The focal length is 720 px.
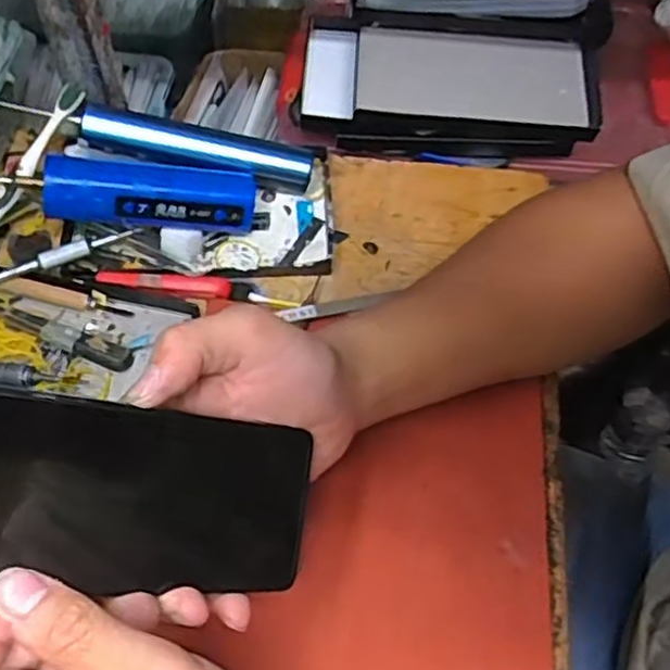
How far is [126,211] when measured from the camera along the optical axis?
439mm

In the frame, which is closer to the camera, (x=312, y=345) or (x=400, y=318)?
(x=312, y=345)

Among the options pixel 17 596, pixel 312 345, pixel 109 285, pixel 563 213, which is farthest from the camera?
pixel 109 285

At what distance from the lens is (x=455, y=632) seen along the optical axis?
35.5cm

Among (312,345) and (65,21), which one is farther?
(65,21)

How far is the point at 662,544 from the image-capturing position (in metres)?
0.524

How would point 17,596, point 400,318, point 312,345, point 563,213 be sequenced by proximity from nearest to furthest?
point 17,596
point 312,345
point 400,318
point 563,213

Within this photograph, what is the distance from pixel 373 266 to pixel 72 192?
0.637 ft

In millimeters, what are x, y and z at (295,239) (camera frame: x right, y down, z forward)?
(-27, -64, 482)

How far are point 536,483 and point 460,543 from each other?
0.056m

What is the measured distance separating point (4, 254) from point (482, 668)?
0.383 m

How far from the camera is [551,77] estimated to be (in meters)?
0.555

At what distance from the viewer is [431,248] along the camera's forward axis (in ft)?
1.589

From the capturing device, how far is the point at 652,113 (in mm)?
585

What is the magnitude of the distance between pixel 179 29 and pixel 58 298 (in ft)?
1.385

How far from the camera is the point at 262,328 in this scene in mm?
297

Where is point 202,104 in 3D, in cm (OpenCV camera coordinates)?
(-12.6, -21.8, 67.8)

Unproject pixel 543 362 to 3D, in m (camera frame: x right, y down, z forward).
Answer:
(0.112, 0.015, 0.405)

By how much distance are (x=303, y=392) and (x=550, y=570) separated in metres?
0.167

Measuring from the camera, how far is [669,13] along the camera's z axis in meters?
0.588

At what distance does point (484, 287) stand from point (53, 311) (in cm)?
26.6

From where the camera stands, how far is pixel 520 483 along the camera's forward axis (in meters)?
0.394

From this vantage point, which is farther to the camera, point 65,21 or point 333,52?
point 333,52
